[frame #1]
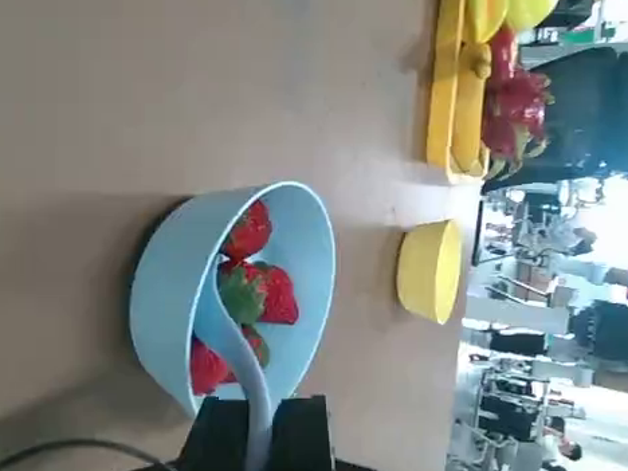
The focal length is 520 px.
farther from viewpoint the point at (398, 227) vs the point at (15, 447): the point at (398, 227)
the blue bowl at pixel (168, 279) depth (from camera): 19.8 centimetres
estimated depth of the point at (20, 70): 17.2 centimetres
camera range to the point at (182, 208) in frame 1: 22.4 centimetres
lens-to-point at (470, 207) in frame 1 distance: 88.8 centimetres
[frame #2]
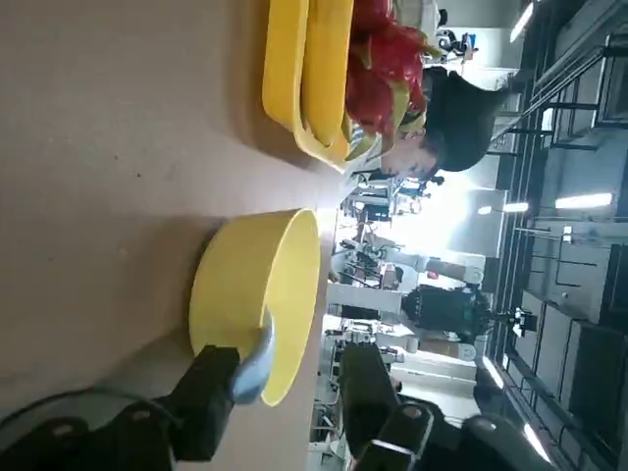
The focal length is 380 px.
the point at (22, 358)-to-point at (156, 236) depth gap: 5.6 centimetres
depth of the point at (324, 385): 531.0 centimetres
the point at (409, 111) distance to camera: 36.6 centimetres
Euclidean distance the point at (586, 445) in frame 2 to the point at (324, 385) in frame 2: 321.0 centimetres
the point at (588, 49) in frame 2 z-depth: 475.0 centimetres
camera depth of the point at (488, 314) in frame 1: 250.5 centimetres
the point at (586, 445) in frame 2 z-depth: 446.0 centimetres
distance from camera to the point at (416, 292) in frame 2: 210.0 centimetres
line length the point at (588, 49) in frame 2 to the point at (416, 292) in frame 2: 474.5 centimetres
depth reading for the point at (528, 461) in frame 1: 530.7 centimetres
